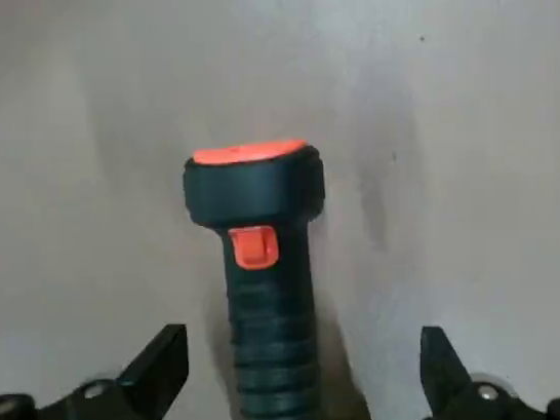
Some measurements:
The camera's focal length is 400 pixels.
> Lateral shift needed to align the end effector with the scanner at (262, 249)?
left by 1.2 centimetres
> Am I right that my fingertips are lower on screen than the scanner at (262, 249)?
yes
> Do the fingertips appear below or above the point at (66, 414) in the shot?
above
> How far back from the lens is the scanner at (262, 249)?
approx. 12.8 centimetres
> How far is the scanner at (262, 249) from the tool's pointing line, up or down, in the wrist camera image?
up by 3.9 centimetres
